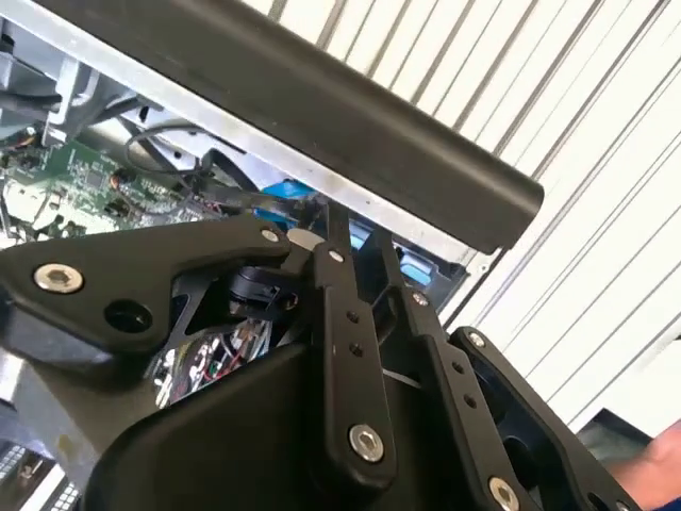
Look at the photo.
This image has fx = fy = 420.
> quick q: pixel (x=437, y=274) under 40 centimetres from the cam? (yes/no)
Yes
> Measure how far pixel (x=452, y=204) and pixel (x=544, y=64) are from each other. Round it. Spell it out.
Twenty-one centimetres
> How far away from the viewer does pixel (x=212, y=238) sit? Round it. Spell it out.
Ten centimetres
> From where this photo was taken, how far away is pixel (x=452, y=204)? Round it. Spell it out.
Eighteen centimetres
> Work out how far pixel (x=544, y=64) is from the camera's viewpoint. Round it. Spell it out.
Thirty-one centimetres
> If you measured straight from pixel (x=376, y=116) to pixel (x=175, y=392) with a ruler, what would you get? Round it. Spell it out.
Twenty-seven centimetres
